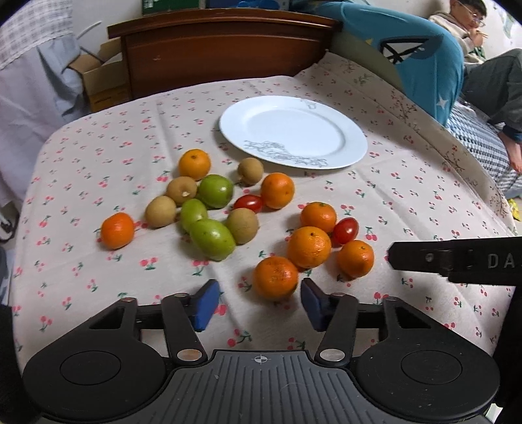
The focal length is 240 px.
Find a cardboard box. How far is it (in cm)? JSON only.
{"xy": [104, 72], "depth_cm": 42.7}
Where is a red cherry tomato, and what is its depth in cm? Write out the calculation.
Position in the image: (253, 202)
Edge pixels: (236, 200), (262, 205)
Size in pixels = sqrt((262 - 236)^2 + (205 - 200)^2) = 26 px
Real size ≈ 2.4 cm
Depth = focal length * real size / size in pixels = 240 * 2.4 / 26 = 22.2 cm
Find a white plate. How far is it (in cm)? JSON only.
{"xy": [290, 131], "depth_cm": 31.9}
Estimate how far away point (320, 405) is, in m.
0.041
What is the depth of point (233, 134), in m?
0.287
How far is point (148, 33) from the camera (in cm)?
32.1
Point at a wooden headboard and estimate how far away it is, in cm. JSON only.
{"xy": [171, 50], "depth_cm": 36.9}
